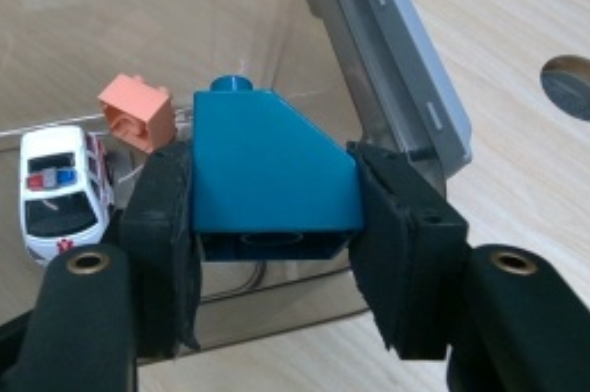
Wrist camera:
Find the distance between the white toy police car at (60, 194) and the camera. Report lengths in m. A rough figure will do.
0.22
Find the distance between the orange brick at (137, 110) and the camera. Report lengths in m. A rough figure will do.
0.25
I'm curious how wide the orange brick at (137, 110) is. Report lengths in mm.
44
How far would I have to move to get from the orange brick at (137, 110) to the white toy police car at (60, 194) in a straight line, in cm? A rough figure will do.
6
